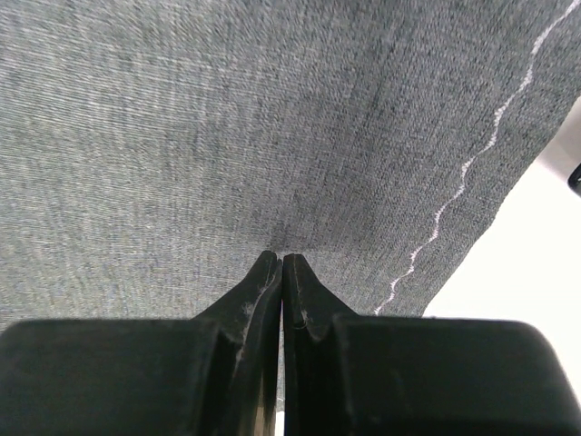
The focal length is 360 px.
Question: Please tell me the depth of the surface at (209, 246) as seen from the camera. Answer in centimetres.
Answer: Looks like 15.7 cm.

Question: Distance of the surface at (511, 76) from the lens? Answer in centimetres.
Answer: Around 11.4 cm.

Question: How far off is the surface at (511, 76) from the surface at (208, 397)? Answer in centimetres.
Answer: It's about 13.0 cm.

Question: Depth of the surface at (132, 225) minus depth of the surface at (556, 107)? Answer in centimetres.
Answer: Around 2.5 cm, I think.

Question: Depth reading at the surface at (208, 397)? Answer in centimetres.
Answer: 3.4 cm or so.

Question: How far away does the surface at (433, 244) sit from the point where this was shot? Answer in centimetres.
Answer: That's 16.2 cm.

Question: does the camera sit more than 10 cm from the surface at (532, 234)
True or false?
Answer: true

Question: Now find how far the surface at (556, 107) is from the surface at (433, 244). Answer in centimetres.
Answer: Approximately 7.0 cm.

